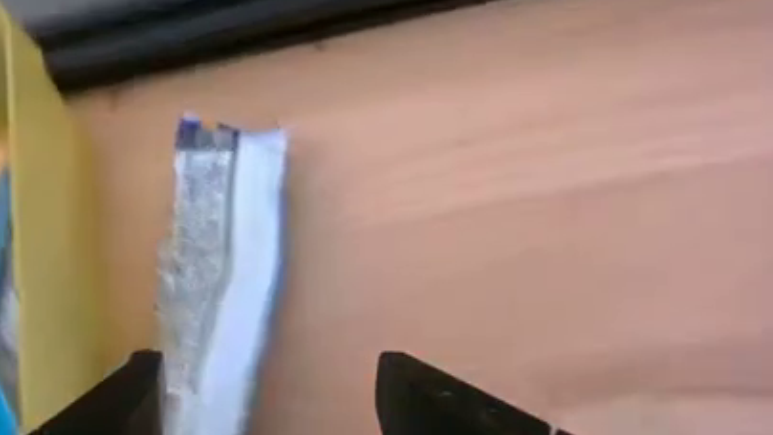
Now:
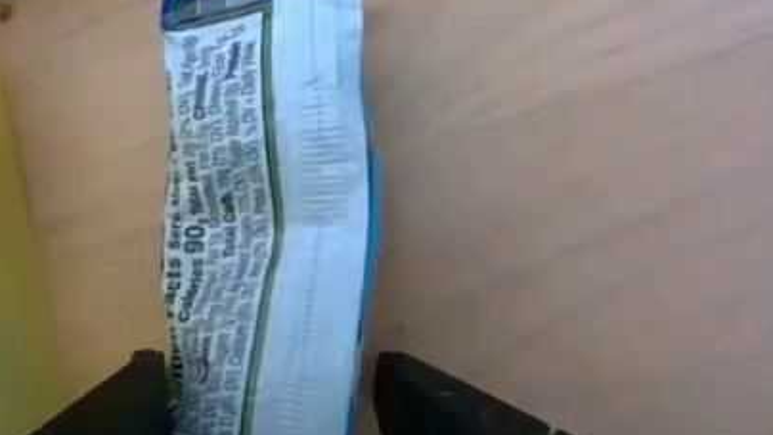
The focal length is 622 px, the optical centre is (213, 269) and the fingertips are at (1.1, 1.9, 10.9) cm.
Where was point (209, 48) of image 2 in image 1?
[200, 163]
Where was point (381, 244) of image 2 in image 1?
[278, 287]
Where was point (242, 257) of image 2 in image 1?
[205, 285]
